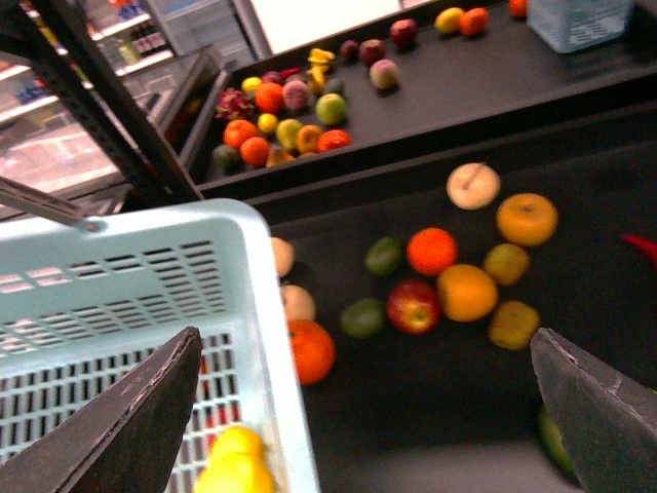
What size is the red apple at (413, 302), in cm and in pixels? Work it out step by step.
Real size ≈ 8.3 cm
Edge pixels: (413, 279), (413, 334)
Size in the image = 334 - 279 = 55 px
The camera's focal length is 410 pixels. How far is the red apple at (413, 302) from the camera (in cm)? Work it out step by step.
Depth = focal length · real size / size in the image = 410 · 8.3 / 55 = 61.9 cm
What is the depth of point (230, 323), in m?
0.458
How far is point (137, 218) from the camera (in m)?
0.315
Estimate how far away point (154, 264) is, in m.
0.348
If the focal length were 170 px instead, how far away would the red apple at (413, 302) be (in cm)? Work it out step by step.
Depth = focal length · real size / size in the image = 170 · 8.3 / 55 = 25.7 cm
